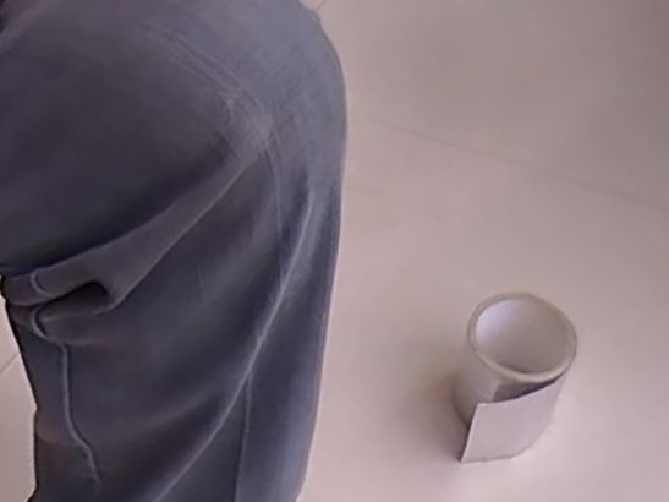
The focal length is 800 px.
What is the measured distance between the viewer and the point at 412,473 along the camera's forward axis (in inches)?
27.15

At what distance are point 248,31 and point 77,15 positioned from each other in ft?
0.195

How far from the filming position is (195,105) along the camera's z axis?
0.948ft

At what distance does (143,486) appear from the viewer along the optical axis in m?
0.428

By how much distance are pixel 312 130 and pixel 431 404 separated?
0.460m

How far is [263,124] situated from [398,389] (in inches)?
18.95

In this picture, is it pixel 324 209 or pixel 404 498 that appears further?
pixel 404 498

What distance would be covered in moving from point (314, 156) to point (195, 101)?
0.180 feet

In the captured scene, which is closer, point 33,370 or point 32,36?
point 32,36

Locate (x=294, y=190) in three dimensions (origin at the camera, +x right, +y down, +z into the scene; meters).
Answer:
(-0.016, -0.024, 0.321)

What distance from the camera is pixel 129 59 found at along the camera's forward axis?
28.3cm

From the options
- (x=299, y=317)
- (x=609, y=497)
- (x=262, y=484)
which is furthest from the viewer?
(x=609, y=497)

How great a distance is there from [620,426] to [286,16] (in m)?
0.545

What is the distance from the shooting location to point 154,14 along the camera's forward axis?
0.949ft

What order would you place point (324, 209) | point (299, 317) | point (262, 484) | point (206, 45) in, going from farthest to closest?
point (262, 484) > point (299, 317) > point (324, 209) > point (206, 45)

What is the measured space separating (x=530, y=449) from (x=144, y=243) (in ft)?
1.613

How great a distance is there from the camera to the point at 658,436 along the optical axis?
701 mm

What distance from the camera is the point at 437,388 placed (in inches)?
28.76

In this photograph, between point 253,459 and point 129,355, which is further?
point 253,459

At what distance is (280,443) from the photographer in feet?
1.365

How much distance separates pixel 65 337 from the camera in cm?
37.2

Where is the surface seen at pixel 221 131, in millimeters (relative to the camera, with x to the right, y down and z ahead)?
(-41, -43, 294)

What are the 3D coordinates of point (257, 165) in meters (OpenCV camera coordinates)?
(-0.029, -0.032, 0.304)
